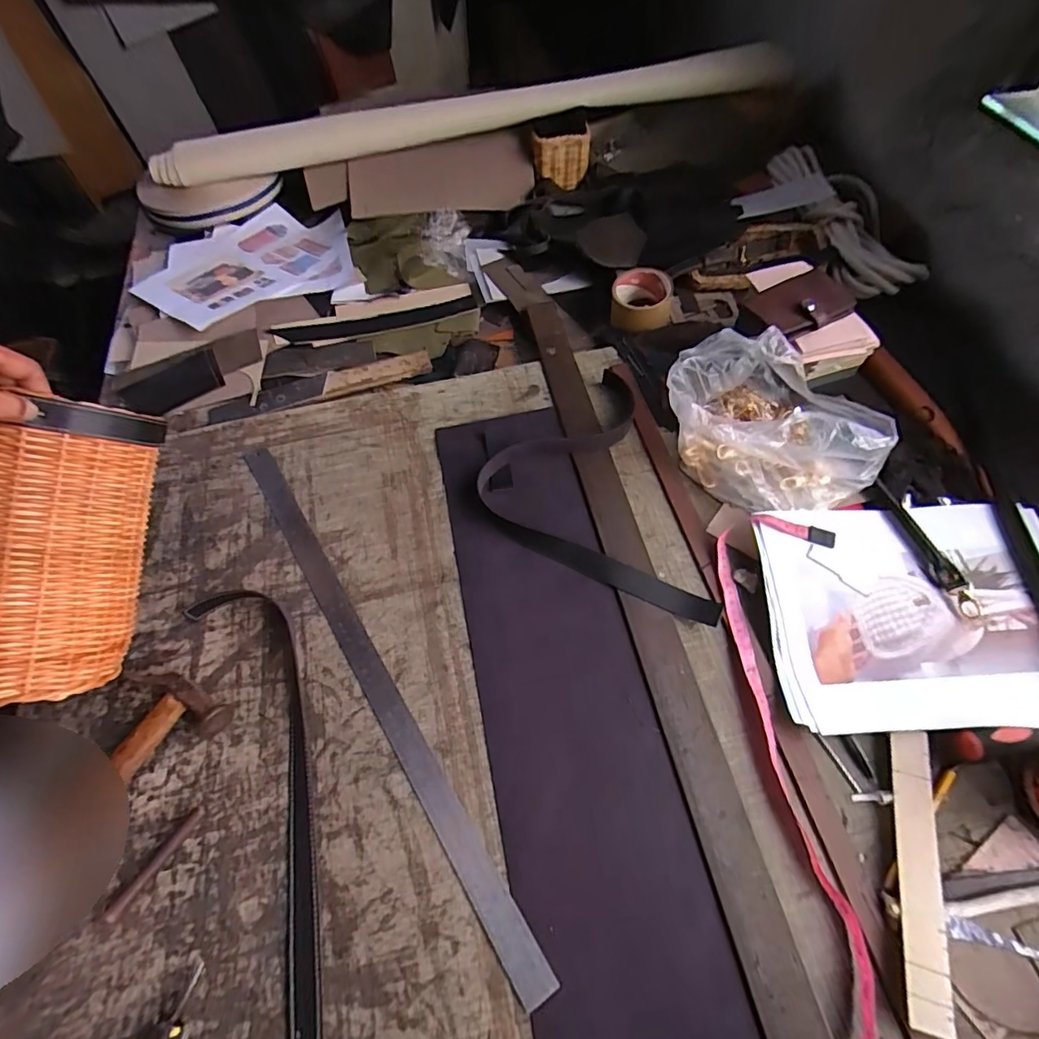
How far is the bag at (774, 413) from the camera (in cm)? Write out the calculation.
Edge pixels: (676, 418), (893, 420)
Actual span: about 24.0 cm
Apparent span = sqrt((893 - 676)^2 + (420 - 418)^2) = 217 px
Focal length: about 520 px
Depth = focal length * actual span / apparent span = 520 * 24.0 / 217 = 57.5 cm
